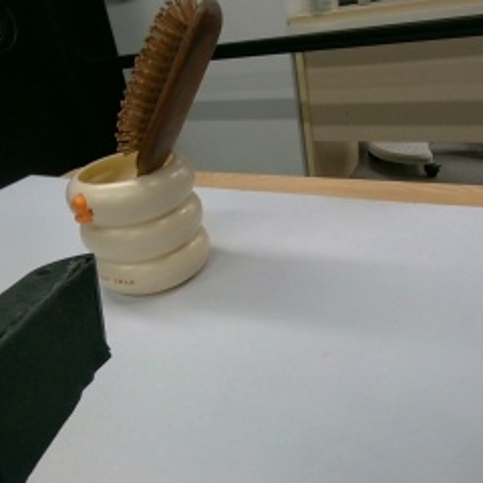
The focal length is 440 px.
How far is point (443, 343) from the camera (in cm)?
26.8
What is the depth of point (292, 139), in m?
1.612
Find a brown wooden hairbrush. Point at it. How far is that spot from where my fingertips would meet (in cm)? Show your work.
Where the fingertips would meet: at (302, 266), depth ~ 11.2 cm
Brown wooden hairbrush: at (174, 59), depth ~ 28.2 cm
Ahead = object depth - fingertip depth = 28.2 - 11.2 = 17.0 cm
Right of the fingertips ~ -7.0 cm
Down from the fingertips ~ -12.4 cm
Total distance = sqrt(ahead**2 + right**2 + down**2) = sqrt(17.0**2 + (-7.0)**2 + (-12.4)**2) = 22.2 cm
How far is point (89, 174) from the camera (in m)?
0.361
